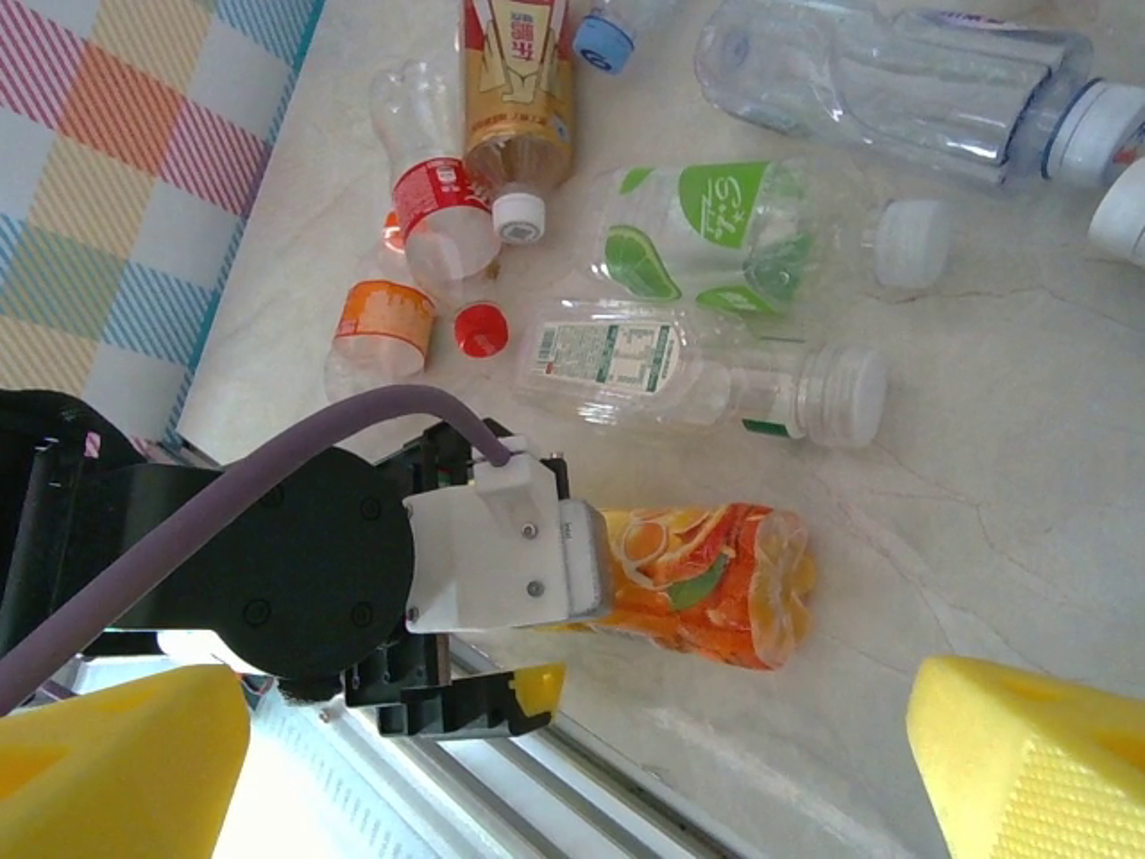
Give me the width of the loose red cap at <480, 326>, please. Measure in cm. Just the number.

3.1

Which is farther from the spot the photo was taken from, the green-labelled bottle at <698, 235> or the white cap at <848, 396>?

green-labelled bottle

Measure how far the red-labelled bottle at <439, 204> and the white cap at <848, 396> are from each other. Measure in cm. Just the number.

27.0

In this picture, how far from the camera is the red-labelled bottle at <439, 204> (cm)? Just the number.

41.8

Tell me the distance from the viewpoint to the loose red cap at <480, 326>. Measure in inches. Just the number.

15.5

